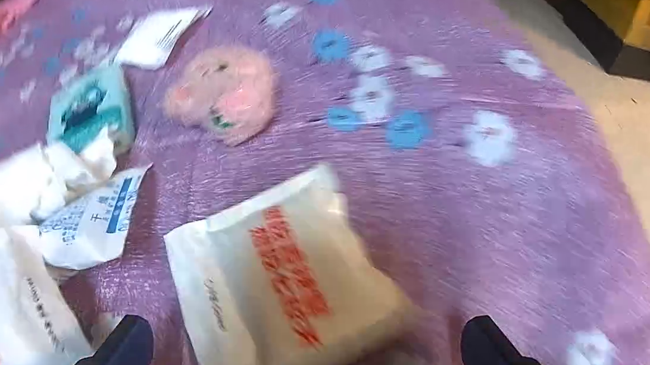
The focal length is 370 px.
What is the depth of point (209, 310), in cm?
12.8
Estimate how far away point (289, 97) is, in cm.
18.4
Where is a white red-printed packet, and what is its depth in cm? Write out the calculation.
Location: (280, 292)
Edge pixels: (187, 330), (365, 251)
Size in the image = √((365 - 187)² + (330 - 251)²) = 195 px
True size ≈ 7.2 cm
Distance from the camera = focal length · true size / size in the image = 370 · 7.2 / 195 = 13.7 cm
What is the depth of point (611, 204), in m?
0.123
